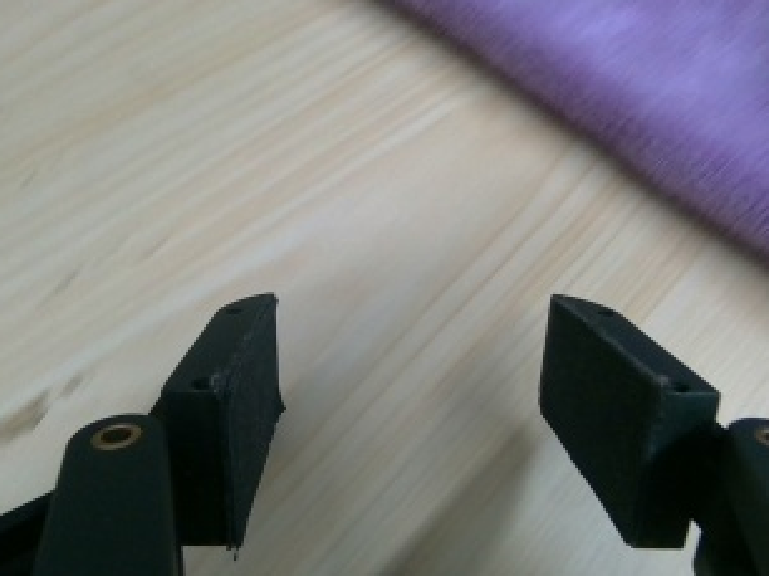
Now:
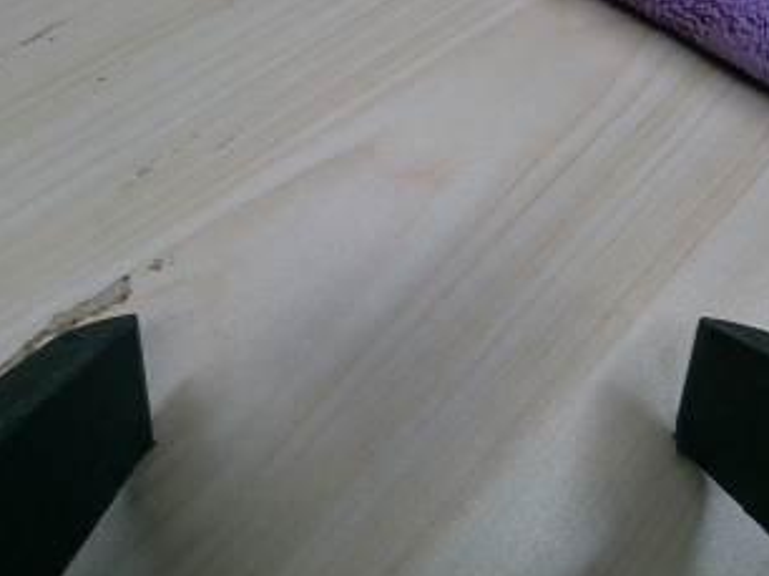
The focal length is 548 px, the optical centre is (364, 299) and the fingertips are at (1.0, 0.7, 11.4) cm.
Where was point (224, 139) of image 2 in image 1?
[154, 244]
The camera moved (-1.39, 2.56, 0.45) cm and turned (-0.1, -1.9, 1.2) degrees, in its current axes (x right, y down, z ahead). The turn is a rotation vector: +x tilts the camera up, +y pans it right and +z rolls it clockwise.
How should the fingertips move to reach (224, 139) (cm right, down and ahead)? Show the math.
Same point in image 1: (154, 244)
Lens distortion: small
Corrected for the turn = (154, 244) rotated by (0.1, 1.9, -1.2) degrees = (173, 248)
Disparity in y = 248 - 139 = 109 px
Pixels from centre = 248 - 299 = -51 px
Depth = (focal length · move down - pixels from centre · move ahead) / disparity = (548 · 2.56 - (-51) · 0.45) / 109 = (1402.88 - (-22.95)) / 109 = 1425.83 / 109 = 13.1 cm
Right of the camera = (x - centre x) · depth / focal length = (224 - 364) · 13.1 / 548 = -3.3 cm
Down from the camera = (y - centre y) · depth / focal length = (139 - 299) · 13.1 / 548 = -3.8 cm
From the fingertips = (right, down, depth) - fingertips = (-3.3, -3.8, 13.1) - (1.0, 0.7, 11.4) = (-4.3, -4.5, 1.7) cm
Between the fingers? no
